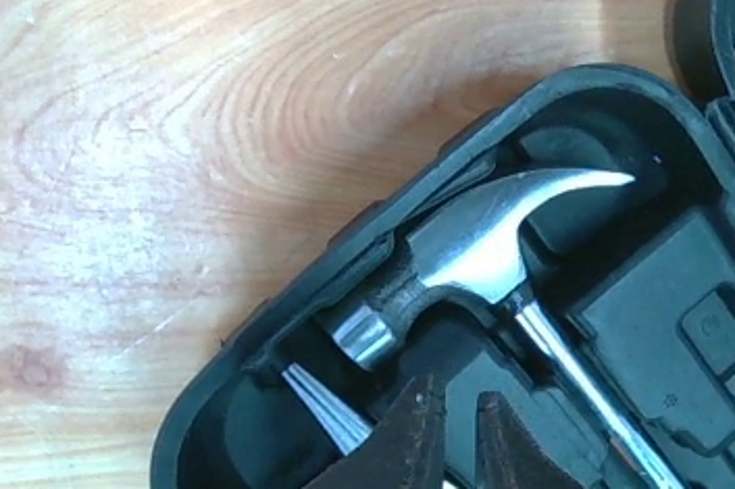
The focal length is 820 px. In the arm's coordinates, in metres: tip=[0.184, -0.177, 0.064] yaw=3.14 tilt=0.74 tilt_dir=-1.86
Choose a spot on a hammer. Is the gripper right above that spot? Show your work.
Hammer: pixel (463, 254)
Spot straight below the gripper: (423, 366)
Offset right in the picture: about 0.008 m
Offset up in the picture: about 0.024 m
Picture right, in the arm's axes = (cos(yaw), sin(yaw)) = (cos(3.14), sin(3.14)) = (-1.000, 0.002)
Picture up, in the arm's axes = (-sin(yaw), cos(yaw)) = (-0.002, -1.000)
Move = offset right * picture right + offset up * picture up = 0.008 * (-1.000, 0.002) + 0.024 * (-0.002, -1.000) = (-0.008, -0.024) m
Goal = tip + move = (0.184, -0.177) + (-0.008, -0.024) = (0.176, -0.201) m
Distance to move = sqrt((-0.008)^2 + (-0.024)^2) = 0.025 m
Lined up (within 0.02 m)? 0.025 >= 0.02, so no
